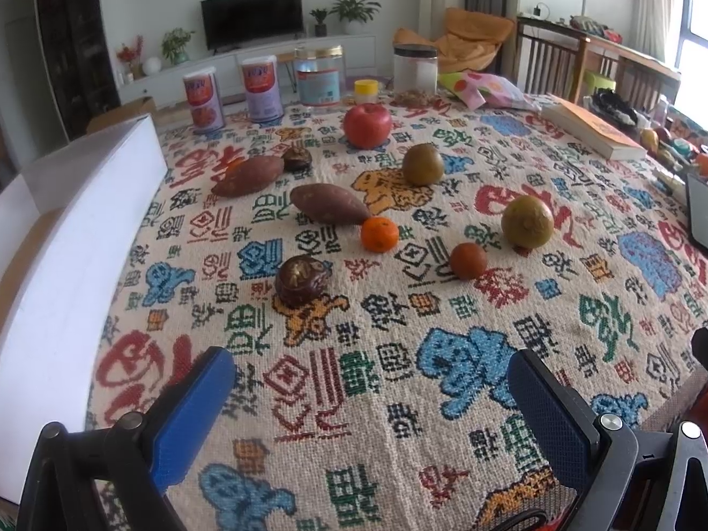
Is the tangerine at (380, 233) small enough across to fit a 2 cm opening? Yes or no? No
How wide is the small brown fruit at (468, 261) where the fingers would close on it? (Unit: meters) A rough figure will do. 0.03 m
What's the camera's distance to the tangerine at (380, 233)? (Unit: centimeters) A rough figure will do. 28 cm
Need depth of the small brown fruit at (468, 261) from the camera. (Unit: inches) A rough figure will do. 10 in
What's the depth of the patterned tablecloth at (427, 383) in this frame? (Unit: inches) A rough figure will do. 8 in
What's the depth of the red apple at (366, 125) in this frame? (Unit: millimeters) 413 mm
